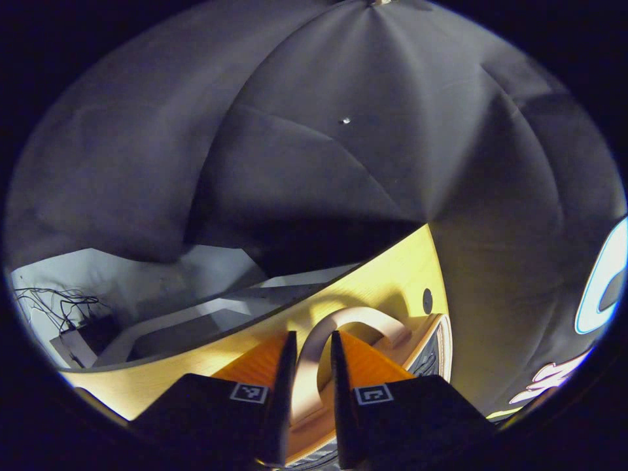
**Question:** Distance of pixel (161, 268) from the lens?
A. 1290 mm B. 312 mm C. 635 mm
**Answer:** C

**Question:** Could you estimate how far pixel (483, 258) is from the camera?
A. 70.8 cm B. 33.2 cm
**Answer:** B

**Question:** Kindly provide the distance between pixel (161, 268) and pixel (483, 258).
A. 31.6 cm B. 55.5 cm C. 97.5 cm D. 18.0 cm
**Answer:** C

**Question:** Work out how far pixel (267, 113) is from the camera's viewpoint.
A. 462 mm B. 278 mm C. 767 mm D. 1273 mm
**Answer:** B

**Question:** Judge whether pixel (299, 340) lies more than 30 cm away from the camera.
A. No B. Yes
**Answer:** A

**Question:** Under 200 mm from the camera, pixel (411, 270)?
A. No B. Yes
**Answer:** A

